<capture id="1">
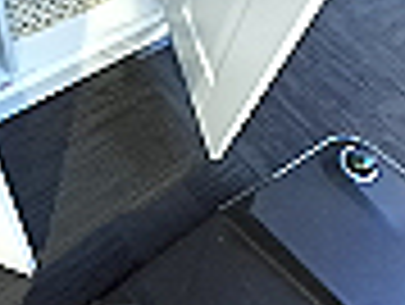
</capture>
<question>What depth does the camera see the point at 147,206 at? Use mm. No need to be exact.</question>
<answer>about 801 mm</answer>
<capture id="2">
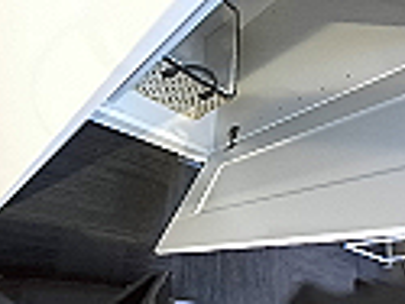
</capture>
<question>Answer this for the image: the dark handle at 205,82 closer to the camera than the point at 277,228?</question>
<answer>nope</answer>
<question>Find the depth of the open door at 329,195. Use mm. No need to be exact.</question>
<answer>about 500 mm</answer>
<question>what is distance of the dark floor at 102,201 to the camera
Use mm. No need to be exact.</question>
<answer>about 802 mm</answer>
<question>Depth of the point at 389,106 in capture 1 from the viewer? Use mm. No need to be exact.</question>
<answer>about 1108 mm</answer>
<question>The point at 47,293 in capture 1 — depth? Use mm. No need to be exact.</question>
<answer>about 666 mm</answer>
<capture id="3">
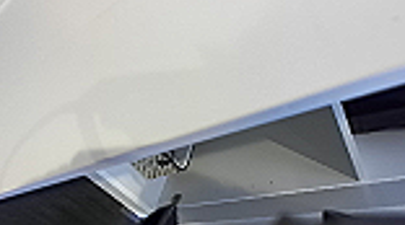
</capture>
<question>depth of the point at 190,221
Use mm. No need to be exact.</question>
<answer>about 775 mm</answer>
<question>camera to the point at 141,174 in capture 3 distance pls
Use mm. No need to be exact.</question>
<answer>about 937 mm</answer>
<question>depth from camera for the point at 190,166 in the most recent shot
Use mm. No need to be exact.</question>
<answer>about 997 mm</answer>
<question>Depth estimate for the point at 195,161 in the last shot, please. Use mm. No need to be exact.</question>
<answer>about 1007 mm</answer>
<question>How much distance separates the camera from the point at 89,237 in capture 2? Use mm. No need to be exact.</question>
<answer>about 752 mm</answer>
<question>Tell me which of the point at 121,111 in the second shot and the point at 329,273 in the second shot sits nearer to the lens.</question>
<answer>the point at 121,111 in the second shot</answer>
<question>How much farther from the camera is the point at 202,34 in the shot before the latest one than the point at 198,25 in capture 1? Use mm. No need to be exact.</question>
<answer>355 mm</answer>
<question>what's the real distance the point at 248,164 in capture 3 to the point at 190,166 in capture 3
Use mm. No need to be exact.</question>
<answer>about 291 mm</answer>
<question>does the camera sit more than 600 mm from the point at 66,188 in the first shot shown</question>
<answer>yep</answer>
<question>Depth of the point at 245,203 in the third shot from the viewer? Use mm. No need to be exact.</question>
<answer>about 709 mm</answer>
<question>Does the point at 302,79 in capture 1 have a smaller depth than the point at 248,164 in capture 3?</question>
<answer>nope</answer>
